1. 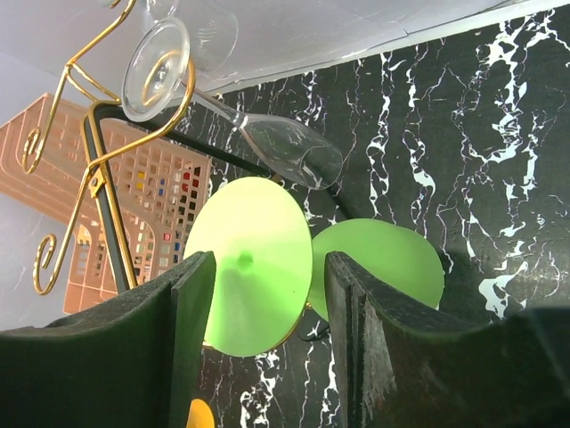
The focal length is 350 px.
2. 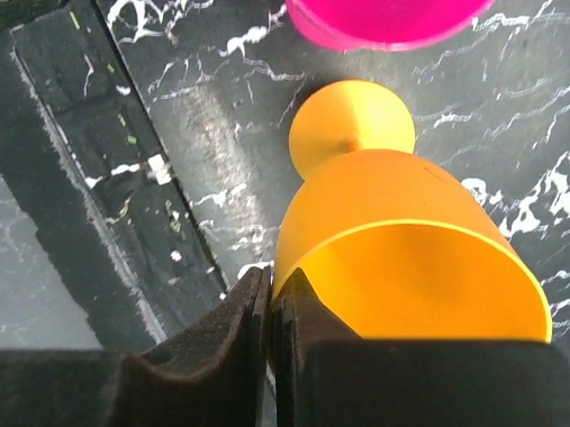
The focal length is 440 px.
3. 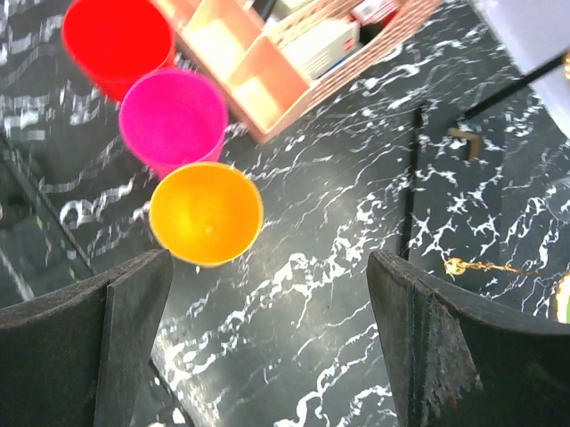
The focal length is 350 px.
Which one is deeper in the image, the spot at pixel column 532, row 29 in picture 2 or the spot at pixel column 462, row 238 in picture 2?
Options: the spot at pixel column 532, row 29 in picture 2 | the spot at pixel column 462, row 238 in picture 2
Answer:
the spot at pixel column 532, row 29 in picture 2
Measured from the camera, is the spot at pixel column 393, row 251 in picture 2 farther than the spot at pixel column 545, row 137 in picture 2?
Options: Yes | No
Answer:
No
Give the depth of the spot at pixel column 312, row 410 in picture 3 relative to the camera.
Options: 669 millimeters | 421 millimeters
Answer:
421 millimeters
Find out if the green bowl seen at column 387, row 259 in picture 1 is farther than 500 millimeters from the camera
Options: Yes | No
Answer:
No
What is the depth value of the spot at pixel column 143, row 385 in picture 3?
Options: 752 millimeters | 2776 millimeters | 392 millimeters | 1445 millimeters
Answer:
392 millimeters
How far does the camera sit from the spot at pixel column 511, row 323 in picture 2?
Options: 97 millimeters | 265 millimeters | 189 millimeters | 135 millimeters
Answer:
135 millimeters
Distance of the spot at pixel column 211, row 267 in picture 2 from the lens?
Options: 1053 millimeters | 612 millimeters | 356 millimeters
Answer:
356 millimeters
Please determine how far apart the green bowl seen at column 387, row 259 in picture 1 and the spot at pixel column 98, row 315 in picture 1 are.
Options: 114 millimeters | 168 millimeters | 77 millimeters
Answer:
168 millimeters
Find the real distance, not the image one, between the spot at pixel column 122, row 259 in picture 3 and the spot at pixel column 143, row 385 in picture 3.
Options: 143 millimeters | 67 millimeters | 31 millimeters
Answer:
143 millimeters
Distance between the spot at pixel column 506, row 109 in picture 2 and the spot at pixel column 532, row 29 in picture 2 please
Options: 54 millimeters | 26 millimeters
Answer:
54 millimeters
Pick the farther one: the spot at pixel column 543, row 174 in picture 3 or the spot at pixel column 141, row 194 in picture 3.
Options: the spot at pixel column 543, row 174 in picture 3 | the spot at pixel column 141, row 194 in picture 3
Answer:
the spot at pixel column 543, row 174 in picture 3
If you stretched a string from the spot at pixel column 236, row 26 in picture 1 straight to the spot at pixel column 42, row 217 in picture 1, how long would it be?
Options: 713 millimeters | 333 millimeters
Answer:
713 millimeters
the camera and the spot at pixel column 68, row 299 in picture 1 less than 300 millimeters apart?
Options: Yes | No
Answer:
No
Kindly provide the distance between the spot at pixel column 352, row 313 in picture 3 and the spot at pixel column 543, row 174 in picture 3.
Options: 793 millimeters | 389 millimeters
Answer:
389 millimeters
